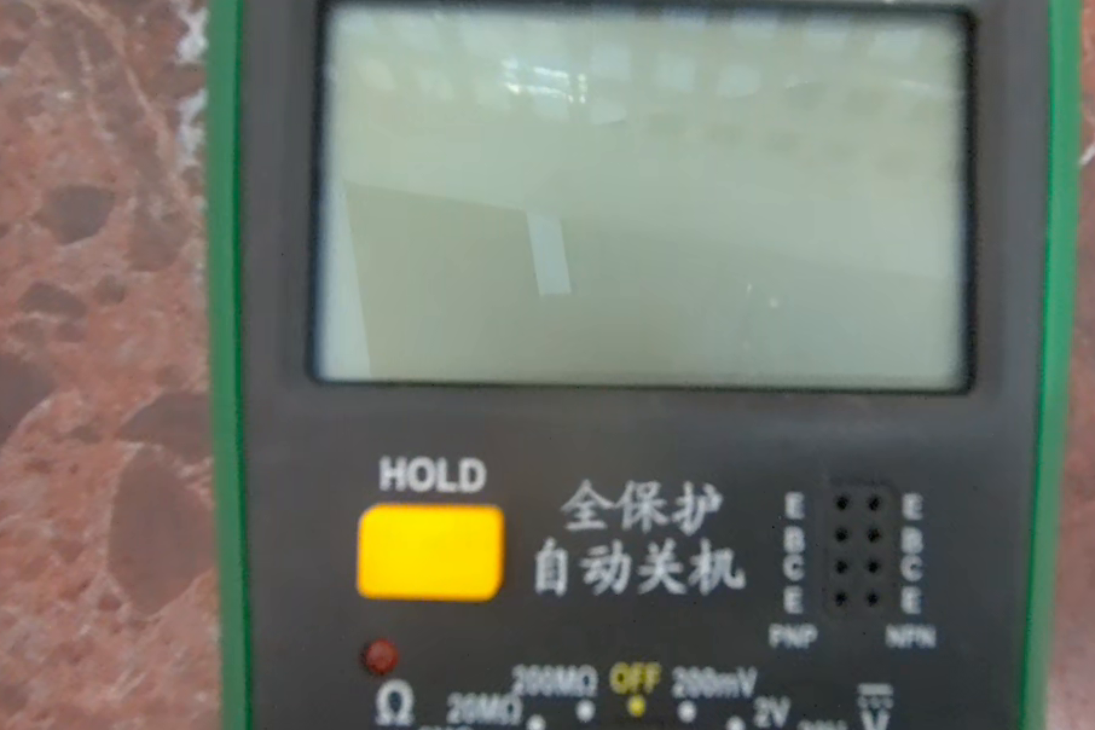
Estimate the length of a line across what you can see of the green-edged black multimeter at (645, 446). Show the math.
Actual size ≈ 8.0 cm
Opposite edges: (217, 443), (1060, 450)
Size in the image = √((1060 - 217)² + (450 - 443)²) = 843 px
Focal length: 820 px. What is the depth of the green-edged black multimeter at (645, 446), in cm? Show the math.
Distance from the camera = focal length · actual size / size in the image = 820 · 8.0 / 843 = 7.8 cm
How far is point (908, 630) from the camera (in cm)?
7.6
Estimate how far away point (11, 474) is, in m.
0.100
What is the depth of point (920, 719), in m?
0.076
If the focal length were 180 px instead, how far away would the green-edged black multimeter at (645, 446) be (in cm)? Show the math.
Distance from the camera = focal length · actual size / size in the image = 180 · 8.0 / 843 = 1.7 cm
